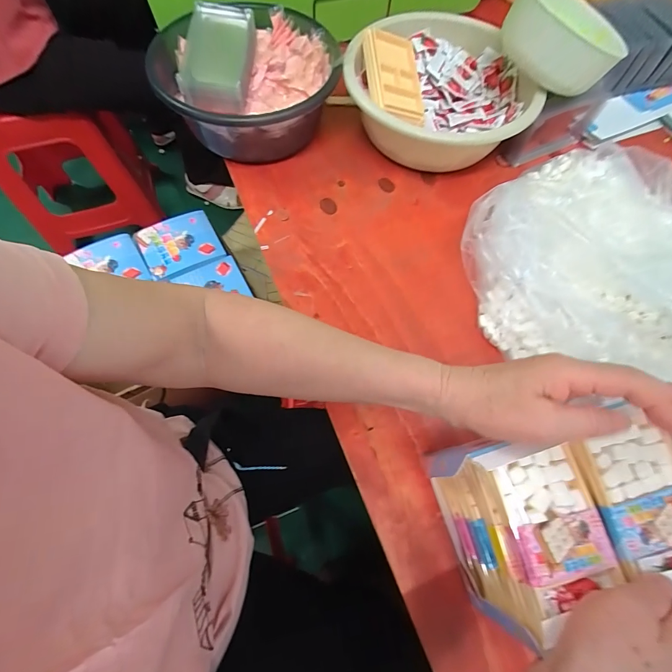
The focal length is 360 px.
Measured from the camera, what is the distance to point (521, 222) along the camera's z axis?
1.335ft

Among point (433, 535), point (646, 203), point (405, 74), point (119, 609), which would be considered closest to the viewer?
point (119, 609)

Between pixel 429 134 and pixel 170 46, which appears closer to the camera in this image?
pixel 429 134

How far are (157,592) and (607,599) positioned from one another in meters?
0.290

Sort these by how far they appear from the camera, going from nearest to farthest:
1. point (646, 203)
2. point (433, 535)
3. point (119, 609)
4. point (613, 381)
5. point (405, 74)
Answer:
1. point (119, 609)
2. point (613, 381)
3. point (433, 535)
4. point (646, 203)
5. point (405, 74)

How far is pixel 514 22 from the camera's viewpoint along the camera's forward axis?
0.509 metres

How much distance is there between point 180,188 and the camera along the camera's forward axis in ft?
4.721

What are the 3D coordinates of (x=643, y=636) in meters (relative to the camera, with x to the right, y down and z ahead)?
(0.179, 0.175, 0.206)

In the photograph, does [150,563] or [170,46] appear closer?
[150,563]

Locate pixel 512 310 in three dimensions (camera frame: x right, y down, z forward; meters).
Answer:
(0.217, -0.031, 0.438)

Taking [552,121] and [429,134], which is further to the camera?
[552,121]

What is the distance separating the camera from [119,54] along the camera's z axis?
877mm

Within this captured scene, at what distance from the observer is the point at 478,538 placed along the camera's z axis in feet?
1.031

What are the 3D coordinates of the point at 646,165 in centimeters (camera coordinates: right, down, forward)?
(44.6, -24.5, 51.2)

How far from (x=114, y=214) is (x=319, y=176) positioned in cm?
90.6

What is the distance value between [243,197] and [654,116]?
72.6 centimetres

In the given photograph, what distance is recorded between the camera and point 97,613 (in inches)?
7.32

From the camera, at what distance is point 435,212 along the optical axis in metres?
0.523

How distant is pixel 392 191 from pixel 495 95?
0.750ft

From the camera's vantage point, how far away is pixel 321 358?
11.00 inches

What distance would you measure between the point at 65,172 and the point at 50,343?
1.515m

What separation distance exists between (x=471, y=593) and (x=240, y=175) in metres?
0.607

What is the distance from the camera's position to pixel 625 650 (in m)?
0.202
